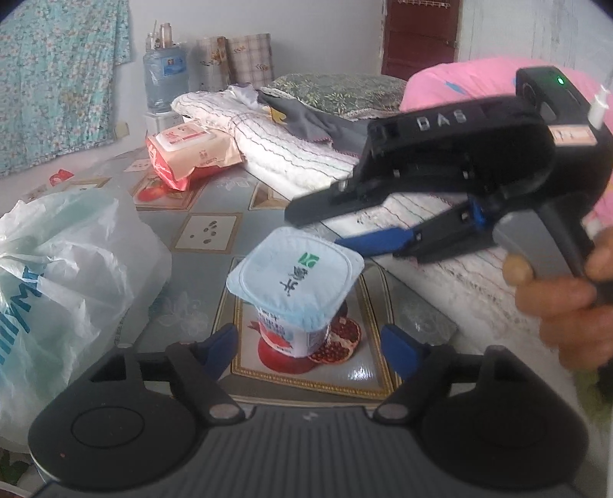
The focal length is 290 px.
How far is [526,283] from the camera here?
10.8 cm

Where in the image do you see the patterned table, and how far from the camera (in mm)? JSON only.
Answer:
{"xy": [207, 199], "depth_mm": 343}

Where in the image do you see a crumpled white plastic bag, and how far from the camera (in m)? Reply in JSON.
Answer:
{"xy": [65, 275], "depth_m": 0.130}

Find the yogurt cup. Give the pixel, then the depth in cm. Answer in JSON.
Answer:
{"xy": [295, 287], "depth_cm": 12.7}

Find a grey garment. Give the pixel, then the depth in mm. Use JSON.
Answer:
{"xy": [321, 123], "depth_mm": 407}

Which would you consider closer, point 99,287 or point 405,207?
point 99,287

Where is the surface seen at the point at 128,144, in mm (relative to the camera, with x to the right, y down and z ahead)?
(-1158, -719, 1459)

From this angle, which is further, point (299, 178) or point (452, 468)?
point (299, 178)

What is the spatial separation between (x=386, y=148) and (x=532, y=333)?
7.06 inches

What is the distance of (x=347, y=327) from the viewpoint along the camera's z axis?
0.675ft

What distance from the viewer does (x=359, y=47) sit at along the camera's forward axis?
85.64 inches

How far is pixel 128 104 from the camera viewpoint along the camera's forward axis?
4.332ft

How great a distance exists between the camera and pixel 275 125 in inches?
15.24

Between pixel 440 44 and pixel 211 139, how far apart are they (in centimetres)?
271.3

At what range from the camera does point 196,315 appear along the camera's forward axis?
8.32 inches

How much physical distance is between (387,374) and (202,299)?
0.155 metres

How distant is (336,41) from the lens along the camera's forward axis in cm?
198.7

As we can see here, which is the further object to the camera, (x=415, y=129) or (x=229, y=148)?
(x=229, y=148)

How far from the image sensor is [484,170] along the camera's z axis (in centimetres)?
9.5

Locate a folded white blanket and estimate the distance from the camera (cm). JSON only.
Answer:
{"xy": [291, 153], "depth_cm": 33.0}

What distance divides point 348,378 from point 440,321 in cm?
8.9

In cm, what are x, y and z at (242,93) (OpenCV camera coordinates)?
(-14.4, -35.0, 52.7)
